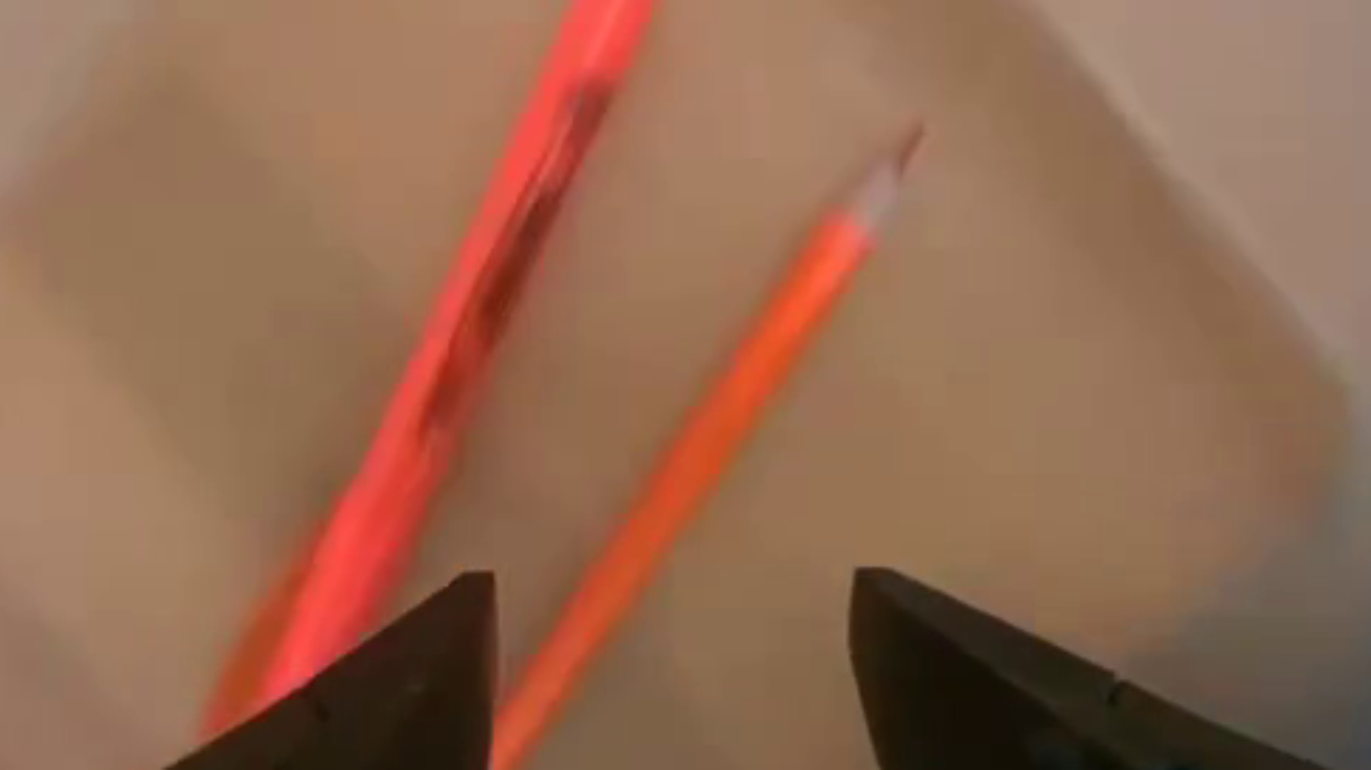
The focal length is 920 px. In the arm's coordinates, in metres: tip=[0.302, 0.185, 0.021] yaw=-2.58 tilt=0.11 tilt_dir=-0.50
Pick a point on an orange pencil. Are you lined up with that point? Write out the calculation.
Orange pencil: at (712, 441)
Where the gripper would land: (664, 524)
Gap right in the image ≈ 0.007 m
Gap up in the image ≈ 0.012 m
Image right, in the arm's axes = (cos(yaw), sin(yaw)) = (cos(-2.58), sin(-2.58)) = (-0.846, -0.533)
Image up, in the arm's axes = (-sin(yaw), cos(yaw)) = (0.533, -0.846)
Move = gap right × image right + gap up × image up = 0.007 × (-0.846, -0.533) + 0.012 × (0.533, -0.846) = (0.000, -0.014) m
Target = tip + move = (0.302, 0.185) + (0.000, -0.014) = (0.302, 0.171) m
Distance to move = √(0.000² + (-0.014)²) = 0.014 m
Lined up (within 0.02 m)? 0.014 < 0.02, so yes
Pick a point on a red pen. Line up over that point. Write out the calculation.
Red pen: at (472, 300)
Where the gripper would land: (664, 524)
Gap right in the image ≈ -0.027 m
Gap up in the image ≈ 0.032 m
Image right, in the arm's axes = (cos(yaw), sin(yaw)) = (cos(-2.58), sin(-2.58)) = (-0.846, -0.533)
Image up, in the arm's axes = (-sin(yaw), cos(yaw)) = (0.533, -0.846)
Move = gap right × image right + gap up × image up = -0.027 × (-0.846, -0.533) + 0.032 × (0.533, -0.846) = (0.040, -0.013) m
Target = tip + move = (0.302, 0.185) + (0.040, -0.013) = (0.342, 0.172) m
Distance to move = √(0.040² + (-0.013)²) = 0.042 m
Lined up before moving (within 0.02 m)? 0.042 ≥ 0.02, so no
